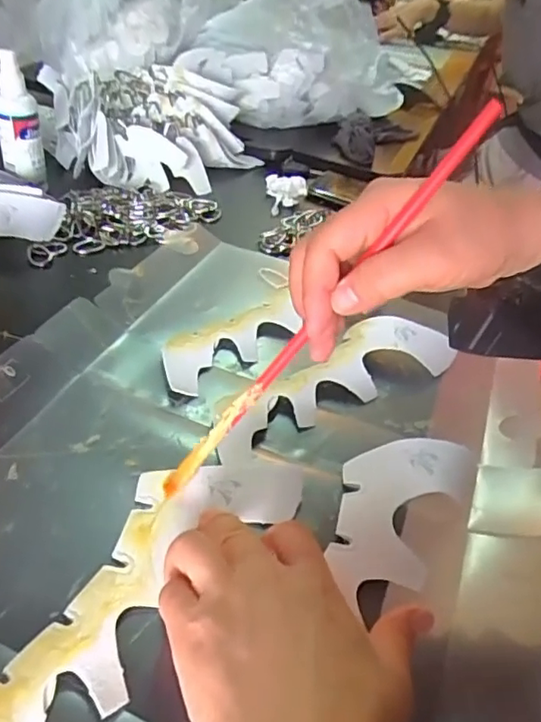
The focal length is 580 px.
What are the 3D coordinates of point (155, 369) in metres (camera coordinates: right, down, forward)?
(-0.081, 0.006, 0.409)

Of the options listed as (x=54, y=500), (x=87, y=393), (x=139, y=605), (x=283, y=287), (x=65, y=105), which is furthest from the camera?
(x=65, y=105)

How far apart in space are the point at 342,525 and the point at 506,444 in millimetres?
137

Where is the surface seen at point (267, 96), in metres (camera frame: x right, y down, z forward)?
(-0.004, -0.353, 0.774)

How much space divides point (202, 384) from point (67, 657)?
0.646 ft

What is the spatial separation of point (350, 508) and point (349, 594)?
4.9cm

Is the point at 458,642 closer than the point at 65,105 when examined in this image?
Yes

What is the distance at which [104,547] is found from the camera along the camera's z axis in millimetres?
302

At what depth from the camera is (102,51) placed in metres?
0.76

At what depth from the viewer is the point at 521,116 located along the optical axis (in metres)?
1.26

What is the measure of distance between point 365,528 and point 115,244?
0.35 metres

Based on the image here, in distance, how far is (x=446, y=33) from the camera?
1559 mm

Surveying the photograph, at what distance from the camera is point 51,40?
2.534 ft

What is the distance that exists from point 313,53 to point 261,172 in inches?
7.02

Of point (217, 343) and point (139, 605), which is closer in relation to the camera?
point (139, 605)

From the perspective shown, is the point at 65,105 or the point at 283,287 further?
the point at 65,105

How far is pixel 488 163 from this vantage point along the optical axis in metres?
1.34

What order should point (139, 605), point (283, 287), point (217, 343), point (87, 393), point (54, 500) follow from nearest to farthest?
point (139, 605) < point (54, 500) < point (87, 393) < point (217, 343) < point (283, 287)

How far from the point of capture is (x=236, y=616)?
0.21 meters

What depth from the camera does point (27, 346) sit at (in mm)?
391

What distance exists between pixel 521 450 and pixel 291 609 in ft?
0.75

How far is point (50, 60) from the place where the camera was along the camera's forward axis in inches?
31.62

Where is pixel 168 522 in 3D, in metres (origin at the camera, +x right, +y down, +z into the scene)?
(-0.056, 0.088, 0.316)
